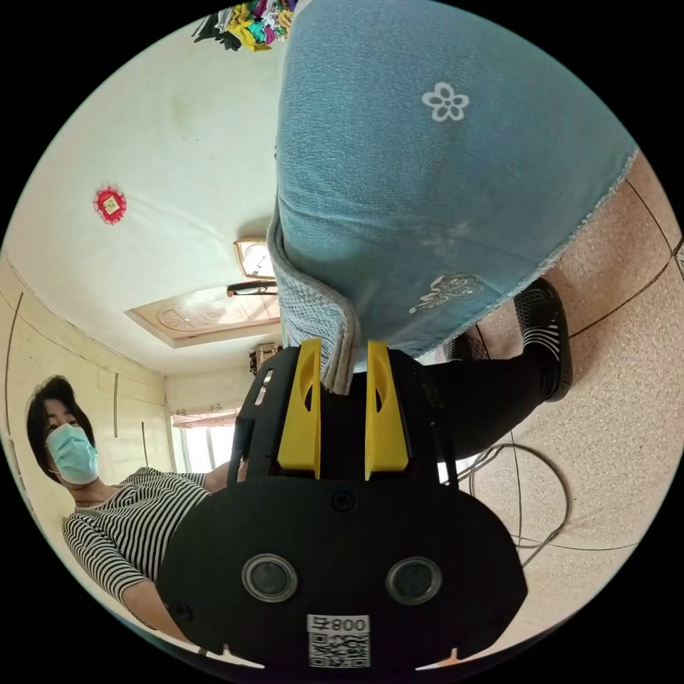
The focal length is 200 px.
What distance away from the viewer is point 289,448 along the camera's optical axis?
2.48 inches

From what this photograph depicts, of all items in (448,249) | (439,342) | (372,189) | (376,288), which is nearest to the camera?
(372,189)

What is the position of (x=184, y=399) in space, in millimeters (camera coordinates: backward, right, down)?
(-2769, -2768, 911)

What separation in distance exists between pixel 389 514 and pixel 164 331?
2.847 metres

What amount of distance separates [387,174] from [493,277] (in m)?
0.179

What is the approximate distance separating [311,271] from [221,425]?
3.482 metres

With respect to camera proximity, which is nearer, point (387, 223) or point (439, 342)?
point (387, 223)

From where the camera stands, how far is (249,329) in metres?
2.336

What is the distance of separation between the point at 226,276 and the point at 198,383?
2537 millimetres

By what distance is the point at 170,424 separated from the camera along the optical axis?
8.494ft

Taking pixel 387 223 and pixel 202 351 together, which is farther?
pixel 202 351

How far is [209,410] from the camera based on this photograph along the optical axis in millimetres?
2792

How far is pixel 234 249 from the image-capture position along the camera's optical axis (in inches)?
44.50

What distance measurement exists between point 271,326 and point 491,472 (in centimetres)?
247.0

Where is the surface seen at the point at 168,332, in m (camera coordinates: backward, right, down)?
(-1.887, -2.144, -0.181)

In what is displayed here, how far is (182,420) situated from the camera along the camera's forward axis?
2.633m

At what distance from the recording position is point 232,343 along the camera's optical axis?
2412 millimetres

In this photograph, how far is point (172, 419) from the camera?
2608 millimetres

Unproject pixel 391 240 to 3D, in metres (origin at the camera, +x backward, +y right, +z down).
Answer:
(-0.132, 0.036, -0.078)

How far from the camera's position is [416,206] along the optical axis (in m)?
0.103

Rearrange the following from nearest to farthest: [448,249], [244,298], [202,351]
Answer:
[448,249] → [244,298] → [202,351]

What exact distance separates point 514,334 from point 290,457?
1.897 feet

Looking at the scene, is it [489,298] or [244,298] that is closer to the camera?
[489,298]
